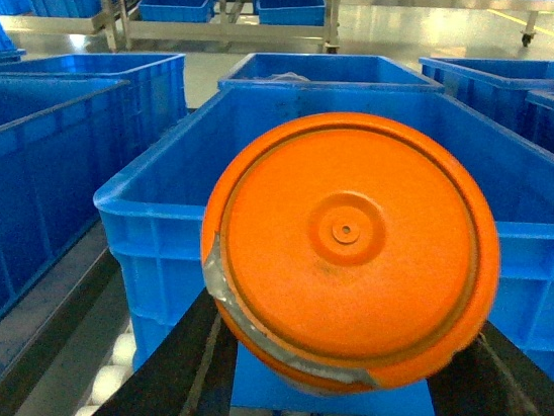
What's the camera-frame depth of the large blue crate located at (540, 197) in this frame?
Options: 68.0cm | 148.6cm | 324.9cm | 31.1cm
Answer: 31.1cm
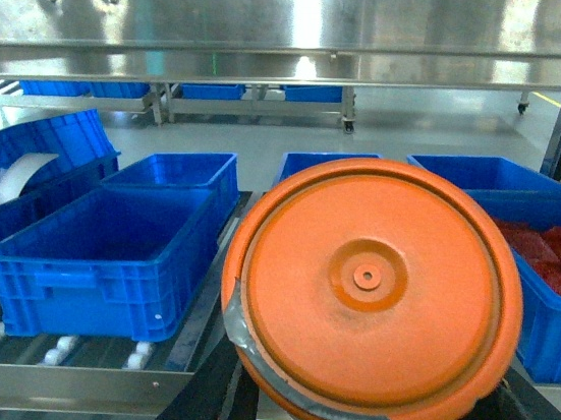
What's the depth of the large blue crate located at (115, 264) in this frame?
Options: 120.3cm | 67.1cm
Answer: 67.1cm
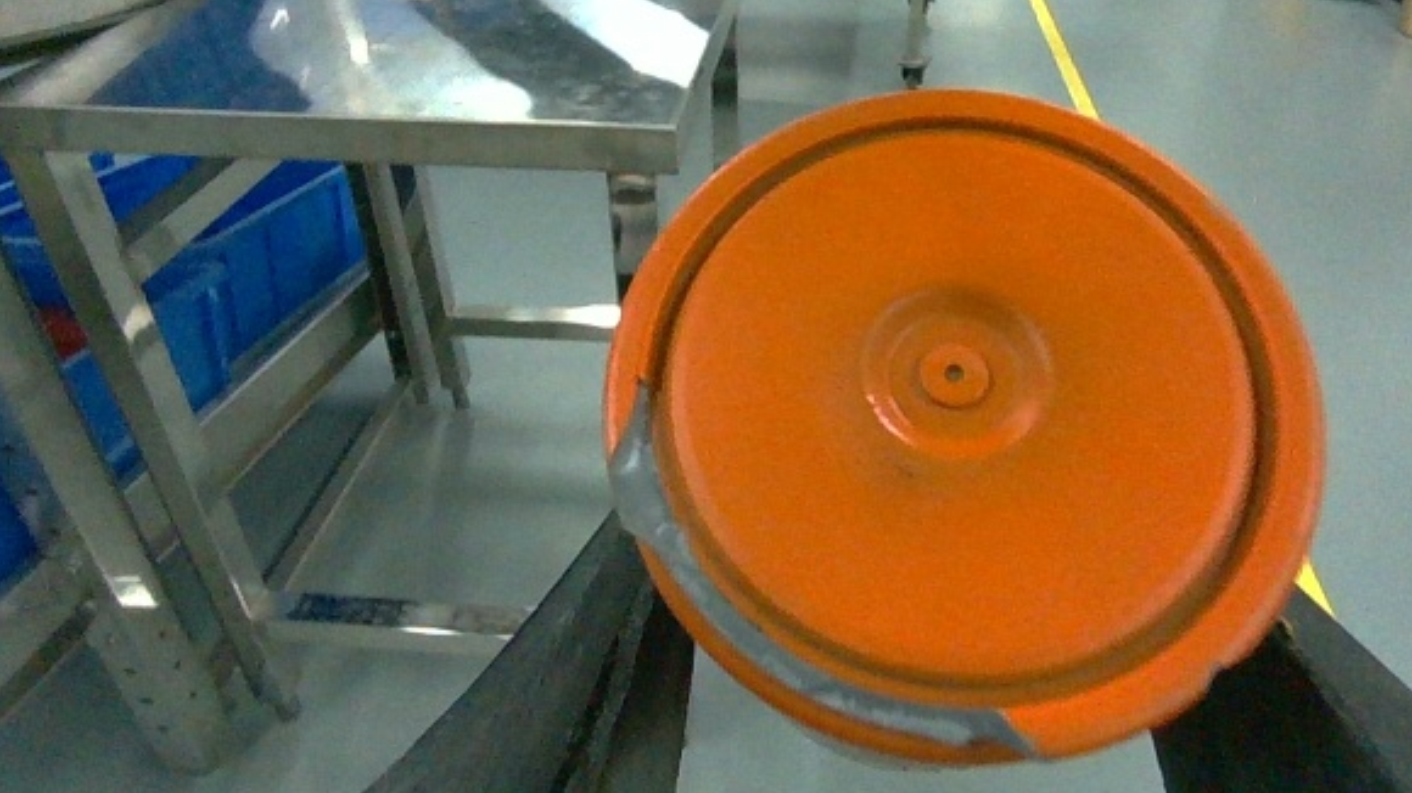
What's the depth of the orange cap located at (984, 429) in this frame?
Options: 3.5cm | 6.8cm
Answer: 6.8cm
